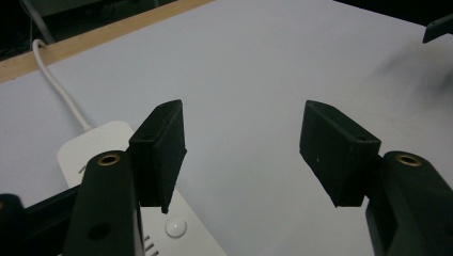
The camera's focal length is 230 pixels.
Give me the direct distance from the round button seen at (176, 228) to the power strip seen at (100, 145). I need it in centimetres. Digits only. 11
camera to the power strip distance pls
I need it in centimetres. Digits only. 21
